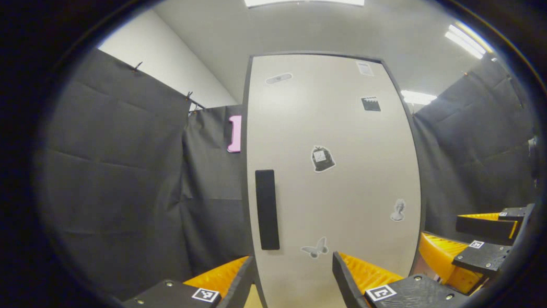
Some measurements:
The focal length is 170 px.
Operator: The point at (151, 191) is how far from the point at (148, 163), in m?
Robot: 0.194m.
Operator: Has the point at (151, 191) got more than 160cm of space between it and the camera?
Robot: No.
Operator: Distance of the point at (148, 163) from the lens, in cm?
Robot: 82.0cm.
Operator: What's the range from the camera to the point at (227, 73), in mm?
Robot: 2418mm.
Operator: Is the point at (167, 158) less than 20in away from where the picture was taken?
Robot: No.
